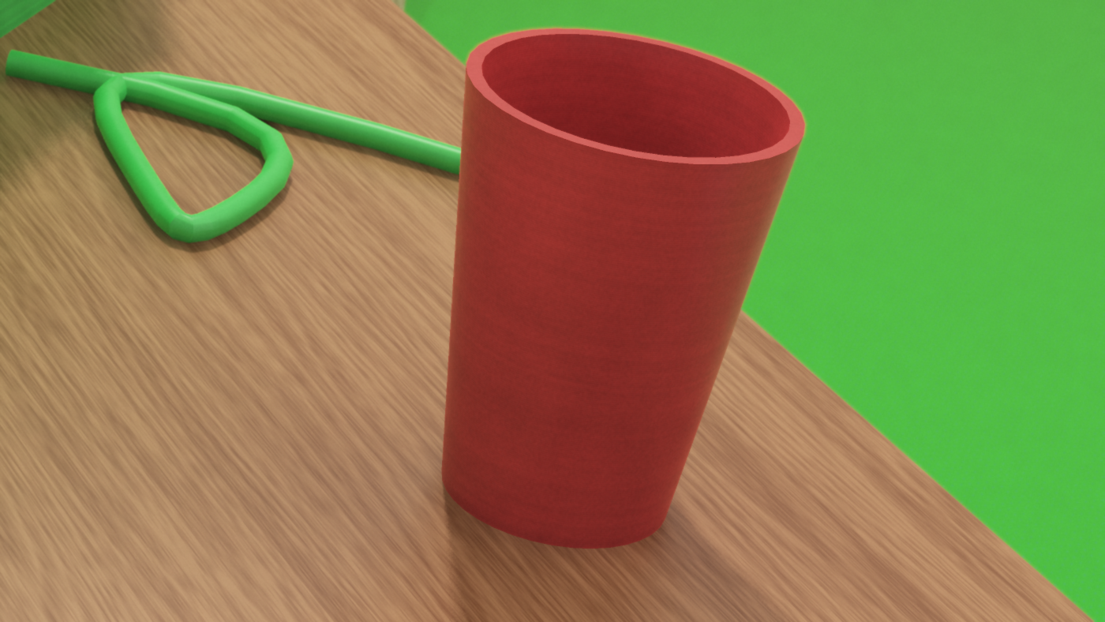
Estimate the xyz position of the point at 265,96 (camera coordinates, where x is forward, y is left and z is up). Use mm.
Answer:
(819, 71, 53)

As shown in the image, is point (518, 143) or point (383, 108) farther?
point (383, 108)

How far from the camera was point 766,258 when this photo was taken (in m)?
2.817

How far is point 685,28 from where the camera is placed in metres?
3.319

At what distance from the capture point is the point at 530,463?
641mm

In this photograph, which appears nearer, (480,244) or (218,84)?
(480,244)

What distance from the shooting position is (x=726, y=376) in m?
0.735

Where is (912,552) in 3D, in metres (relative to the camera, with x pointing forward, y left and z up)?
(0.675, -0.073, -0.049)

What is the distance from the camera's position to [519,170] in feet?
2.017

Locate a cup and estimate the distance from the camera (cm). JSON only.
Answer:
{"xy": [599, 272], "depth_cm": 61.7}

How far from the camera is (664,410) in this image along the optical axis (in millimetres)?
639

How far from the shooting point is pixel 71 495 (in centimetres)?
63.2

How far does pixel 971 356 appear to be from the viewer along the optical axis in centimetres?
270.9

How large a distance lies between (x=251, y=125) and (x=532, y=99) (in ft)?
0.522

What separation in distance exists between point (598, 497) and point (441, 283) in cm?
12.1

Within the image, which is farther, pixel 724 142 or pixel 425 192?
pixel 425 192

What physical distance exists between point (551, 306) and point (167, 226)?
0.150 meters
